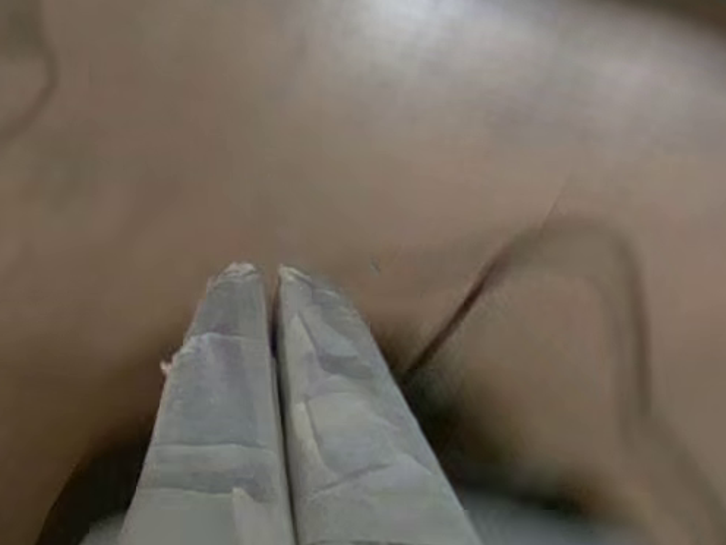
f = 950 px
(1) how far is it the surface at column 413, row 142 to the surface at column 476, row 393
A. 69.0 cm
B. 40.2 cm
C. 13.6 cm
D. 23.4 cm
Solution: D
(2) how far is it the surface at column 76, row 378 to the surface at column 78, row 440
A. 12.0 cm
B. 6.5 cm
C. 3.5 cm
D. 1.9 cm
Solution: B
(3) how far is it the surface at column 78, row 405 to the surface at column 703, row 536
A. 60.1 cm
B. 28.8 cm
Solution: A
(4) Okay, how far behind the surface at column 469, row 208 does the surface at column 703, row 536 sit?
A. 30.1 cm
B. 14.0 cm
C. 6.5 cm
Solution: B
